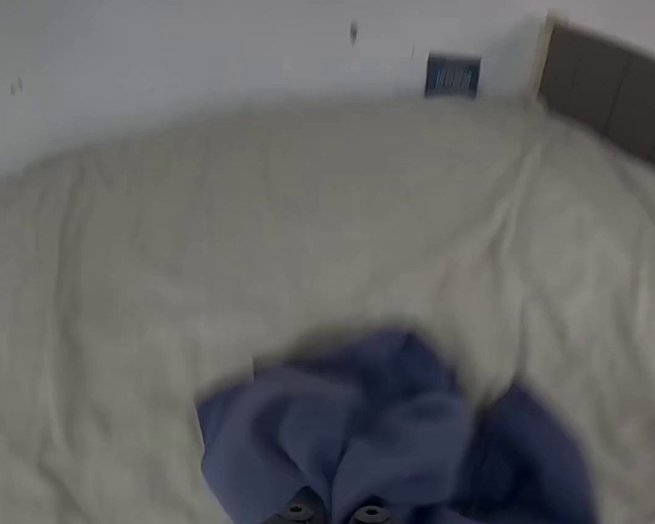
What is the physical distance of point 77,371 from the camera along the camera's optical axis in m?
0.261

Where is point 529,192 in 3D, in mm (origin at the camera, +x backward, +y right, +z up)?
(-456, 290, 113)

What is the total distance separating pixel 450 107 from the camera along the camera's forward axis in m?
0.778

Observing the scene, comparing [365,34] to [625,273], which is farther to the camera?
[365,34]

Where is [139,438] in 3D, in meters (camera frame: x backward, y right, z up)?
(-0.217, -0.146, -0.127)

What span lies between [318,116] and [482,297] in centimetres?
55.5

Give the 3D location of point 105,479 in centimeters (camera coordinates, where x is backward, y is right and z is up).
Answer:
(-19.1, -17.0, -15.1)

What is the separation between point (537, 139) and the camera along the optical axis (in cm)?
62.3

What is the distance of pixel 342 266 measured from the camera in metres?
0.348

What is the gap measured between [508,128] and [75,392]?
0.846 m

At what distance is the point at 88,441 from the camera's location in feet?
0.698

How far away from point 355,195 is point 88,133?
0.914 meters

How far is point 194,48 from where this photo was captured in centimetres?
81.1

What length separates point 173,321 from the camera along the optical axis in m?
0.300

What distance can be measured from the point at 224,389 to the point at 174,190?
0.354 m

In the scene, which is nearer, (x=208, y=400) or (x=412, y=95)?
(x=208, y=400)

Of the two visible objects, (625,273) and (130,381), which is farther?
(625,273)

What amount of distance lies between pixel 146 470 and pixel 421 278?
0.292 meters

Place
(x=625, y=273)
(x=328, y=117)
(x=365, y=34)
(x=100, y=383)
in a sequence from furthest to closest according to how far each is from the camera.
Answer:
(x=365, y=34) → (x=328, y=117) → (x=625, y=273) → (x=100, y=383)

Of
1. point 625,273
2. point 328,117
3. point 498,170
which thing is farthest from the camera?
point 328,117

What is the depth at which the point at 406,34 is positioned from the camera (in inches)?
34.54

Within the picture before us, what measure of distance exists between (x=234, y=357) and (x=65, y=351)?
0.604 feet

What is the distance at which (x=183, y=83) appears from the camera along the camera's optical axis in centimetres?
86.4
